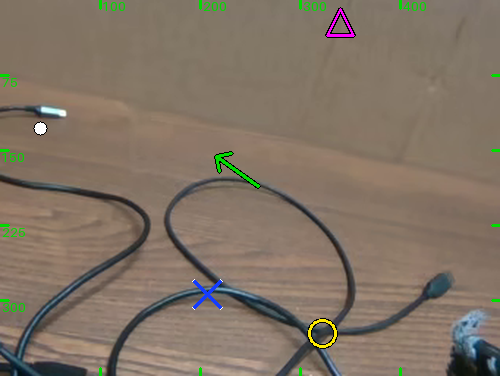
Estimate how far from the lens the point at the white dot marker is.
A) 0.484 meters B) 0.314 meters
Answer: A)
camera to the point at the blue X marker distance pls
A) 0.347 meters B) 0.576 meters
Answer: A)
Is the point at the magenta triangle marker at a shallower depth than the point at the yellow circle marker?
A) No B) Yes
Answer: A)
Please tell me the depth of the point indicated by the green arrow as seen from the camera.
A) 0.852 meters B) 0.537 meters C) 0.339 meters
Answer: B)
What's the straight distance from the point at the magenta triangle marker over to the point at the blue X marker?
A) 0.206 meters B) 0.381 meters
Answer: B)
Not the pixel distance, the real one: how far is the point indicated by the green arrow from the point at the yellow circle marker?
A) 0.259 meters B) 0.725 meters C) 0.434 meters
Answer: A)
